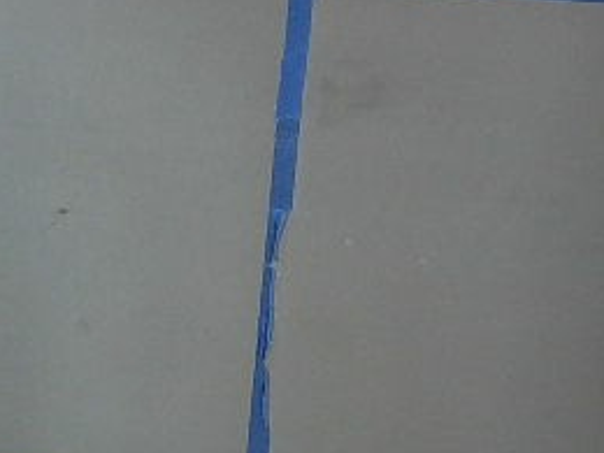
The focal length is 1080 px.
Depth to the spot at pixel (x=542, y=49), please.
44.6 cm
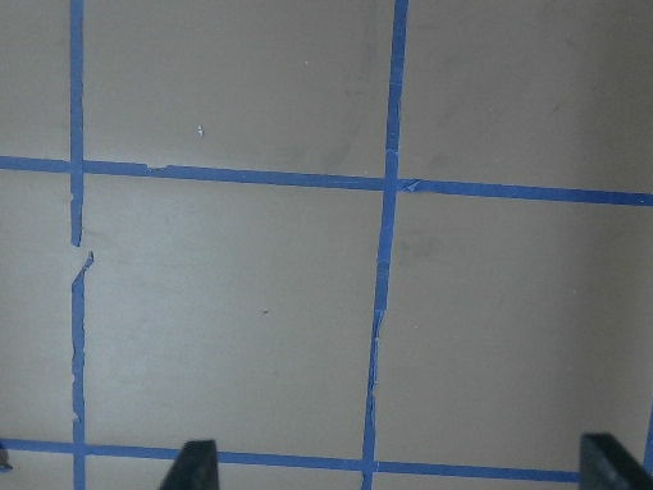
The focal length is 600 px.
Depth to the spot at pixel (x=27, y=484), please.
52.4 cm
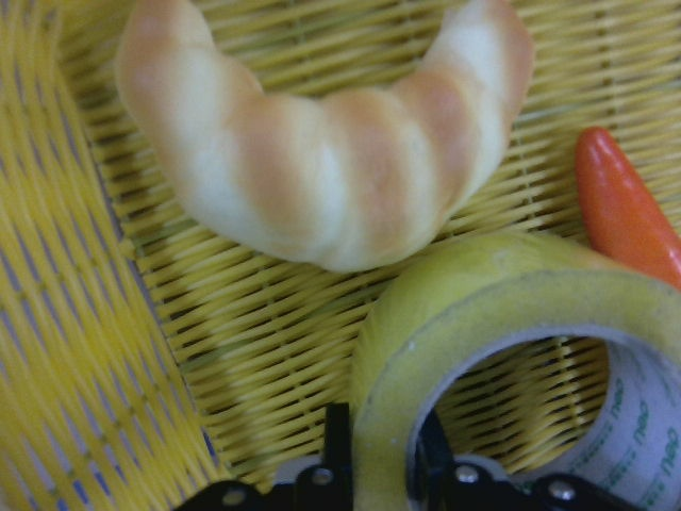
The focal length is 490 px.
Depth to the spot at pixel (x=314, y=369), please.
17.6 cm
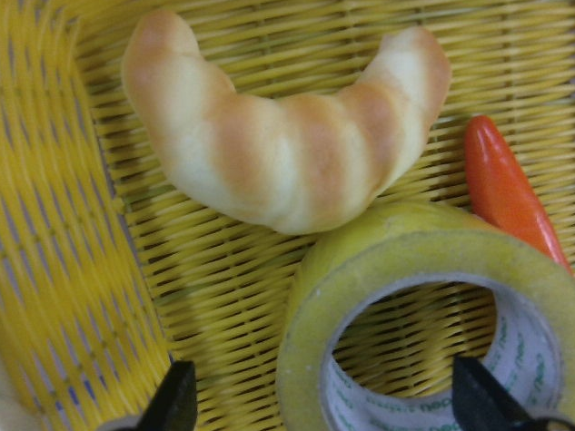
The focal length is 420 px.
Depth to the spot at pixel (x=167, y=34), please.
13.7 cm
